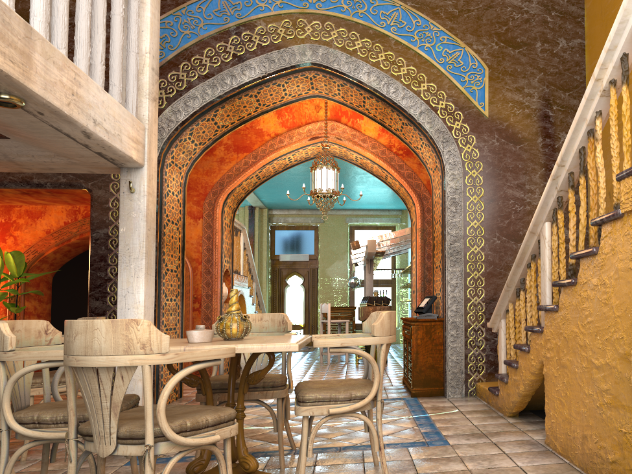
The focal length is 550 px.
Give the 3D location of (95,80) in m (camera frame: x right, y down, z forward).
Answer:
(-1.58, -1.13, 4.63)

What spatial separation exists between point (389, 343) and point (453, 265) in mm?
3588

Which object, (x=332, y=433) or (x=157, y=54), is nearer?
(x=332, y=433)

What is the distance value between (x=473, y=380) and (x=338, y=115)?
5.75 m

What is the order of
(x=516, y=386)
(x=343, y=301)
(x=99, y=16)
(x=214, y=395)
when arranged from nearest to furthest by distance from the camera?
(x=214, y=395) → (x=99, y=16) → (x=516, y=386) → (x=343, y=301)

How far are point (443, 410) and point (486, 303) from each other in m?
1.71

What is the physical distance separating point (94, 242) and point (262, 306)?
835 centimetres

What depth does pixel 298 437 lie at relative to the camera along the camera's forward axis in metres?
5.22

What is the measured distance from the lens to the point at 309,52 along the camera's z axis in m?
7.55

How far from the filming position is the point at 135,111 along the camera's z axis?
5.23 m

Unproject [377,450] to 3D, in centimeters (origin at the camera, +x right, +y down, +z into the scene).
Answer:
(40, 137, 348)

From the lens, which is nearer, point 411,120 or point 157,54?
point 157,54

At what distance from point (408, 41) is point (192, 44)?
9.00ft

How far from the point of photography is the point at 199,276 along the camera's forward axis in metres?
10.6

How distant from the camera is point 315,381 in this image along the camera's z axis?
4043mm

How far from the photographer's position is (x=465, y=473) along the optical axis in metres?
3.69

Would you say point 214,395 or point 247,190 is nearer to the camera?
point 214,395

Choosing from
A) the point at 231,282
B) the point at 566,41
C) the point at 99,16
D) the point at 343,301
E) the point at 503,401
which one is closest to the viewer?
the point at 99,16

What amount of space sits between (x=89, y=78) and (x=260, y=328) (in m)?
2.25

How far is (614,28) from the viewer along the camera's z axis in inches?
126

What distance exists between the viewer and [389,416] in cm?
590

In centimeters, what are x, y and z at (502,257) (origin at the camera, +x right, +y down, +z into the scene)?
(249, 26, 713)

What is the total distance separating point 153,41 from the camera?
18.4 feet
